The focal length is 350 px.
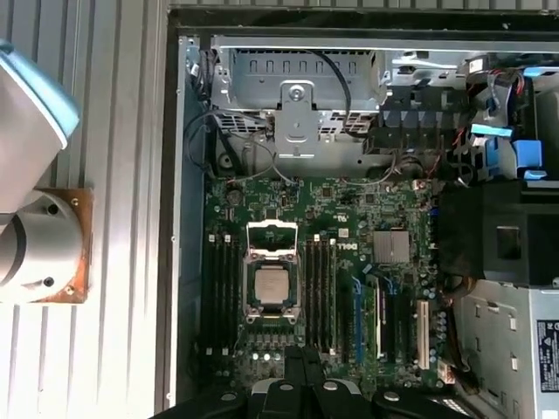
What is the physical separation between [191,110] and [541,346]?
1.348 feet

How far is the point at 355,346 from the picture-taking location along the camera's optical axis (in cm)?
44.8

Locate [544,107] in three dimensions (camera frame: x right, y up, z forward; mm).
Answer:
(300, 120, 387)

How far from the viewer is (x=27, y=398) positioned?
470 mm

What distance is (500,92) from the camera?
0.33 metres

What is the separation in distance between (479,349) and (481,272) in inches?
4.29

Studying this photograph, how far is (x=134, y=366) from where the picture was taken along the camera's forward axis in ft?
1.55

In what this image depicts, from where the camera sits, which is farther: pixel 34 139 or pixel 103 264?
pixel 103 264

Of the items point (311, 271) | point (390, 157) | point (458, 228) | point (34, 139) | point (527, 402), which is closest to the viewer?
point (34, 139)

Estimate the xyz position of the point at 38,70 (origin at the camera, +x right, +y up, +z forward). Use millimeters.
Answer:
(-196, 117, 277)

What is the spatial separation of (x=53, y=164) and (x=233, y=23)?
1.135ft

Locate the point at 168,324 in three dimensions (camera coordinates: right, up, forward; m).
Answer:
(-0.100, -0.098, 0.306)

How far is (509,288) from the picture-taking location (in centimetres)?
34.4

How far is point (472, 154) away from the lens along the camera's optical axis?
1.361ft

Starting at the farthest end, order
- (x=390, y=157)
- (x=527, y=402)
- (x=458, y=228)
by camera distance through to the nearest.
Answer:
(x=390, y=157), (x=458, y=228), (x=527, y=402)

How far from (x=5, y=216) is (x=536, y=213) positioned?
0.50 m

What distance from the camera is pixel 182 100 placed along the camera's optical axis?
32.6cm

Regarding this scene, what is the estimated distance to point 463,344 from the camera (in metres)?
0.43

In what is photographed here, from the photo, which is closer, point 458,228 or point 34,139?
point 34,139

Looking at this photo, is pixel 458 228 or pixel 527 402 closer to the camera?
pixel 527 402

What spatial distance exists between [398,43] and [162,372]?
0.37 metres

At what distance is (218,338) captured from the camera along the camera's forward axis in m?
0.45

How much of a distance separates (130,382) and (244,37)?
18.15 inches
